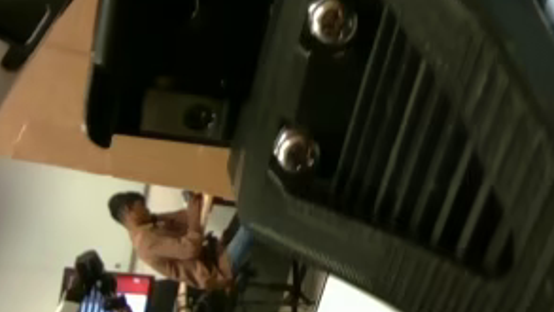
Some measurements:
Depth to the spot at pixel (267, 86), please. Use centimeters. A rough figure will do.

9 cm

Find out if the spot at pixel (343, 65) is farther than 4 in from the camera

no

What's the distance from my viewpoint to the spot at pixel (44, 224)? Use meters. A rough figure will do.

4.29 m

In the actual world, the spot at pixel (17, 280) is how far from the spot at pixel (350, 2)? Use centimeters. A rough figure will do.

450 cm

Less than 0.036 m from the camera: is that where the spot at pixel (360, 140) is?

no

